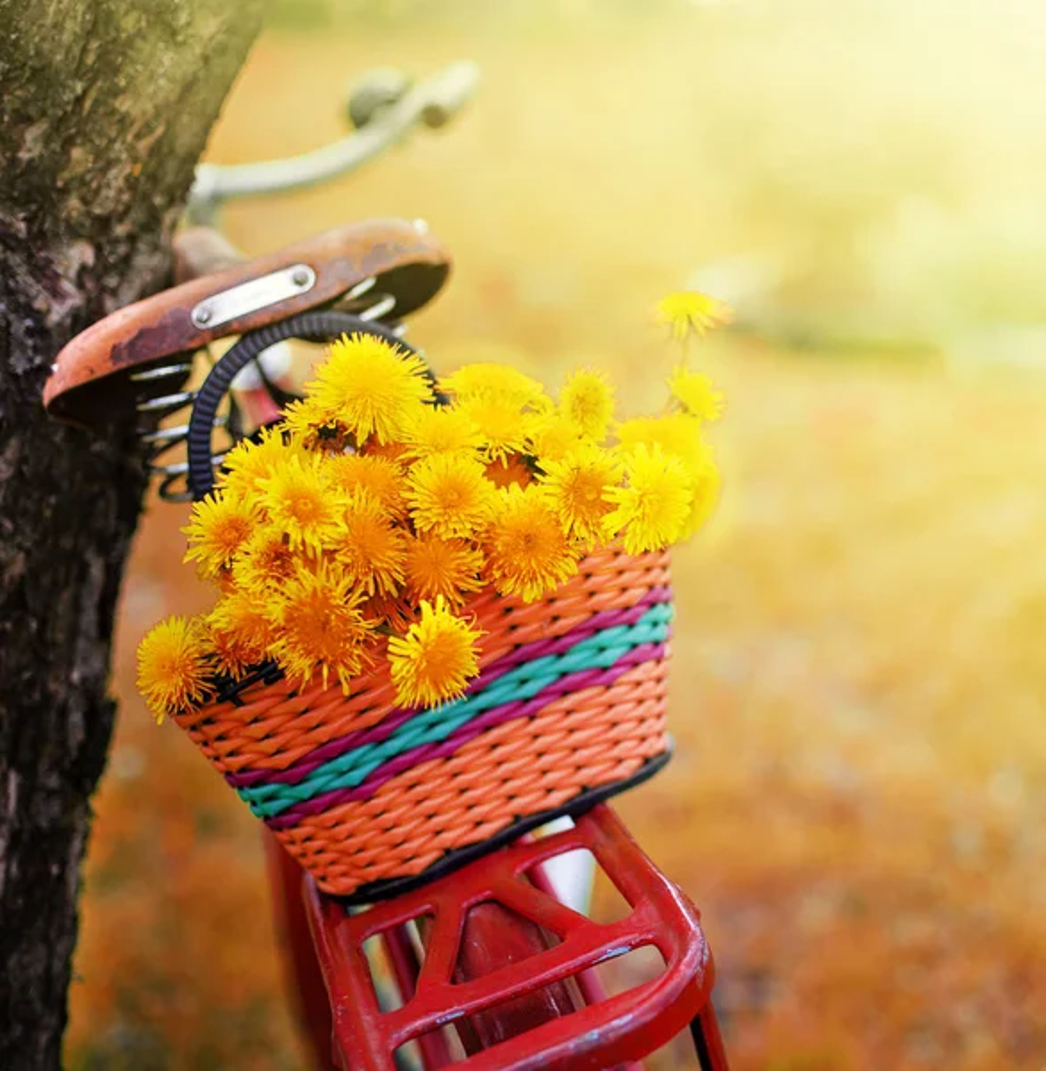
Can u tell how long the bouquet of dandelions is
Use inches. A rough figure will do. 10
